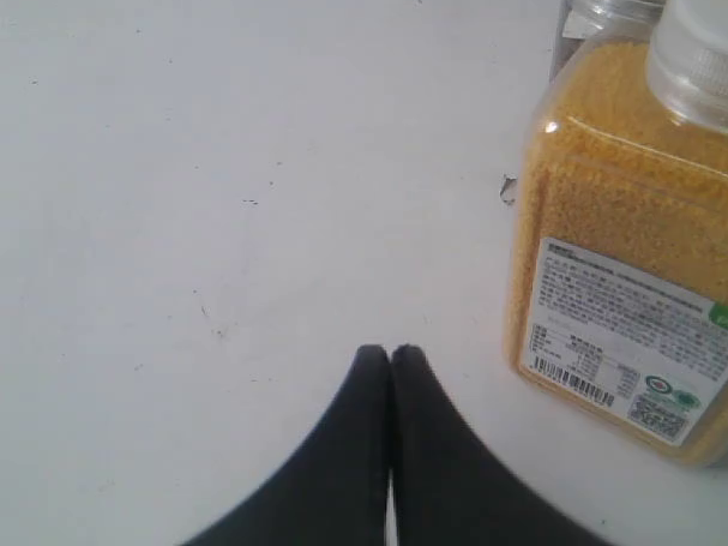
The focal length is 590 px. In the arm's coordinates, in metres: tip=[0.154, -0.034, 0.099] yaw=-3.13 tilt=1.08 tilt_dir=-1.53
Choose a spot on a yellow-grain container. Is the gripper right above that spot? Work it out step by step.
Yellow-grain container: at (636, 271)
Where the gripper would land: (404, 539)
Gap right in the image: about 0.062 m
Gap up in the image: about 0.037 m
Image right, in the arm's axes = (cos(yaw), sin(yaw)) = (cos(-3.13), sin(-3.13)) = (-1.000, -0.012)
Image up, in the arm's axes = (-sin(yaw), cos(yaw)) = (0.012, -1.000)
Move = gap right * image right + gap up * image up = 0.062 * (-1.000, -0.012) + 0.037 * (0.012, -1.000) = (-0.062, -0.038) m
New position = tip + move = (0.154, -0.034) + (-0.062, -0.038) = (0.092, -0.072) m
Length of the move = sqrt((-0.062)^2 + (-0.038)^2) = 0.073 m
Lined up (within 0.02 m)? 0.073 >= 0.02, so no
